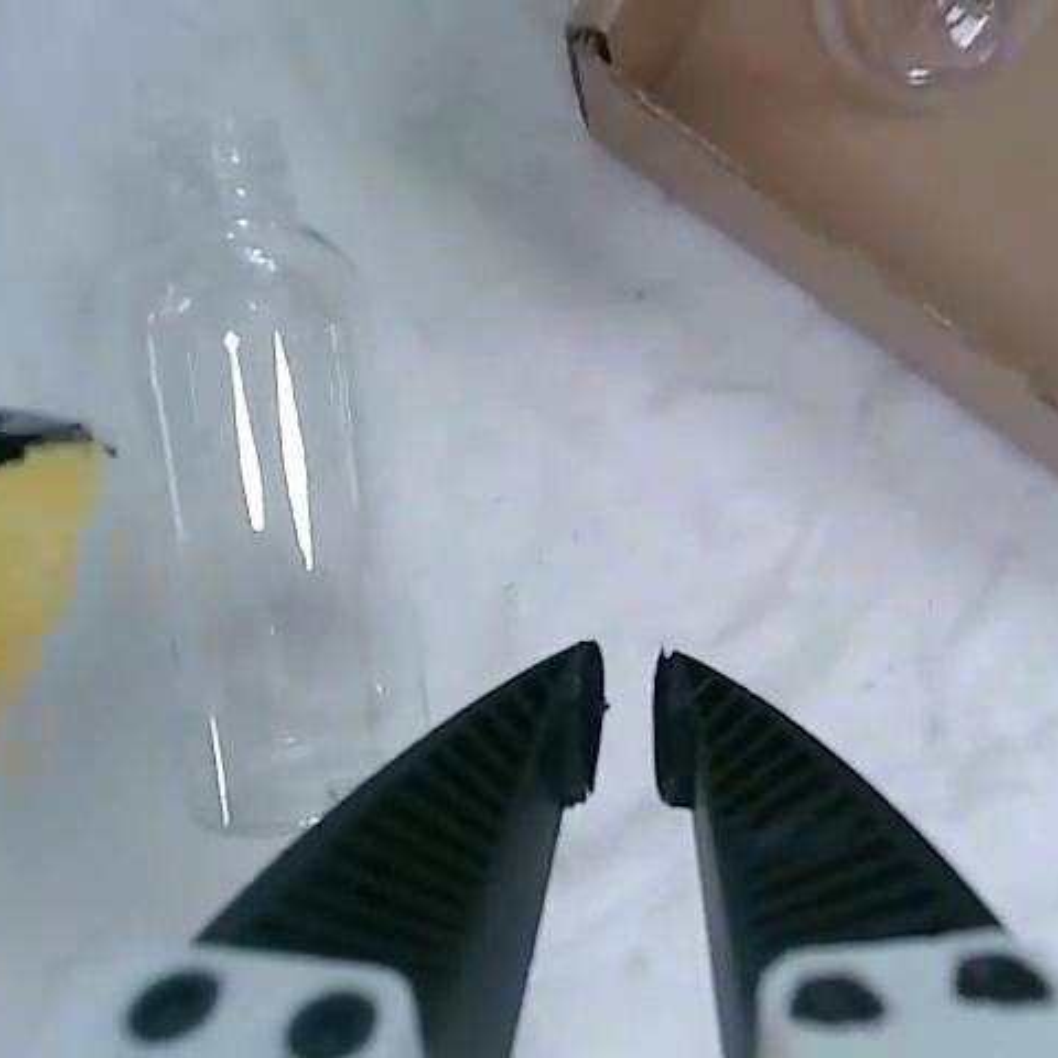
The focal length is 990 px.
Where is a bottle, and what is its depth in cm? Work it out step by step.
Location: (241, 307)
Edges: (225, 119), (270, 832)
Size in pixels = sqrt((270 - 225)^2 + (832 - 119)^2) = 714 px
Real size ≈ 13.4 cm
Distance = focal length * real size / size in pixels = 990 * 13.4 / 714 = 18.6 cm
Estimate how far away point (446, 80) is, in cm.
17.7
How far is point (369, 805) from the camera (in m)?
0.101
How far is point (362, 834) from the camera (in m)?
0.097
